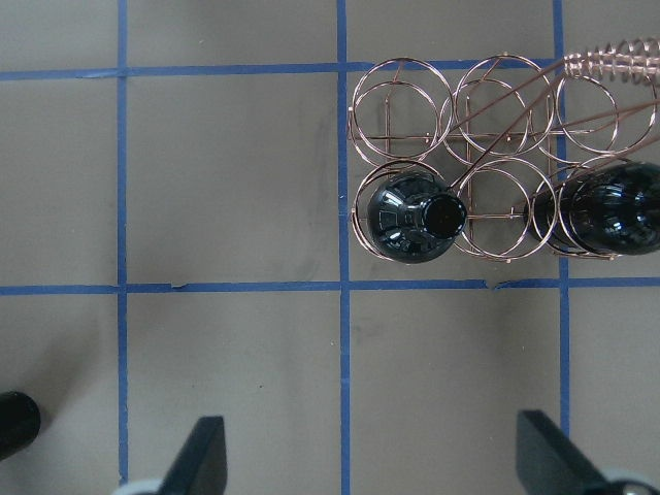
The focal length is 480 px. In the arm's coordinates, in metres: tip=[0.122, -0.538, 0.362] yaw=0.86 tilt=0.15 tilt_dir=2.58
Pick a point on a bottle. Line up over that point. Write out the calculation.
Bottle: pixel (416, 216)
Spot straight below the gripper: (352, 319)
Offset right in the image ≈ 0.035 m
Offset up in the image ≈ 0.083 m
Image right, in the arm's axes = (cos(yaw), sin(yaw)) = (cos(0.86), sin(0.86)) = (0.652, 0.758)
Image up, in the arm's axes = (-sin(yaw), cos(yaw)) = (-0.758, 0.652)
Move = offset right × image right + offset up × image up = 0.035 × (0.652, 0.758) + 0.083 × (-0.758, 0.652) = (-0.040, 0.081) m
Target = tip + move = (0.122, -0.538) + (-0.040, 0.081) = (0.082, -0.457) m
Distance to move = √((-0.040)² + 0.081²) = 0.090 m
Lined up to begin with (within 0.02 m)? 0.090 ≥ 0.02, so no
